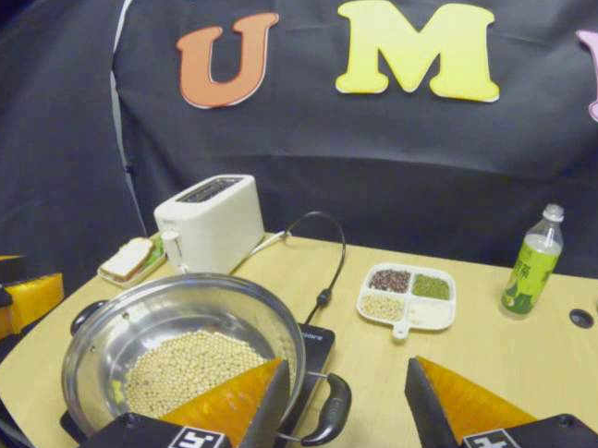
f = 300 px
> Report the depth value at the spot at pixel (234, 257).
I'd estimate 578 mm.
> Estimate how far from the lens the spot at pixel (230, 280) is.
339 mm or so.
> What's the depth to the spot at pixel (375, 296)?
459 mm or so.
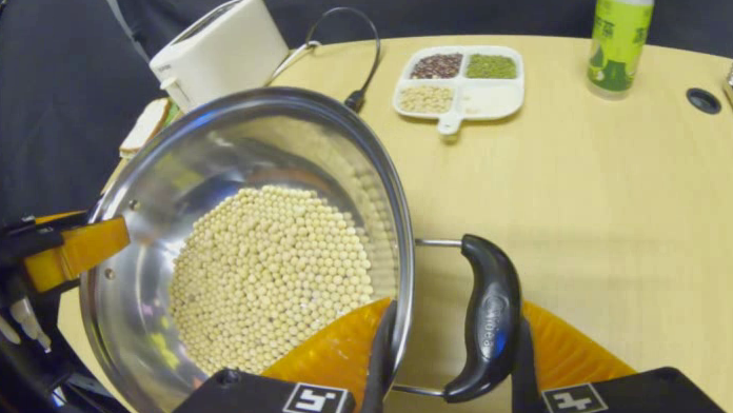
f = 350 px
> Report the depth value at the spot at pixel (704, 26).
I'd estimate 301 mm.
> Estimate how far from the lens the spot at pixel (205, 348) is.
219 mm or so.
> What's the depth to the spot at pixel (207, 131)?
241 mm or so.
